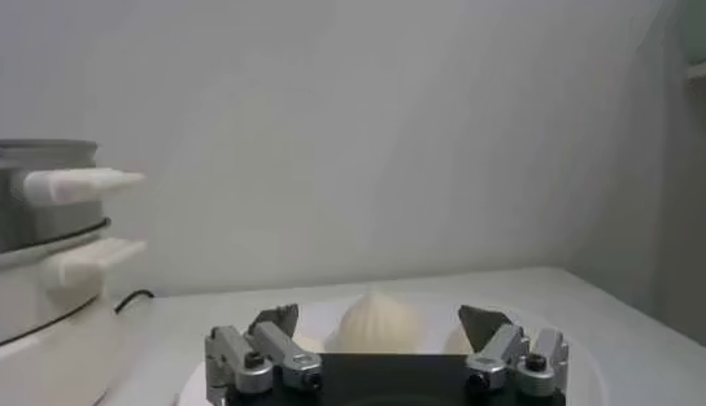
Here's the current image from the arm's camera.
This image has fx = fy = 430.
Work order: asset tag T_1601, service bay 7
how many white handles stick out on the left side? Two
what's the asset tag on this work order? T_1601
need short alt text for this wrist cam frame A robot gripper faces pale buns on a white plate, with a stacked pot-like appliance at left.
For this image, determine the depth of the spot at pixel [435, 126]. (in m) About 0.630 m
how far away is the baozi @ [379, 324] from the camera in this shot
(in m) About 0.363 m
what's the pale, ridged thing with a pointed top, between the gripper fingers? It looks like a pleated steamed bun.
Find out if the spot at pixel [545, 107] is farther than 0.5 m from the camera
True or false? True
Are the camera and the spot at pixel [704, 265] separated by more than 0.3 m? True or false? True
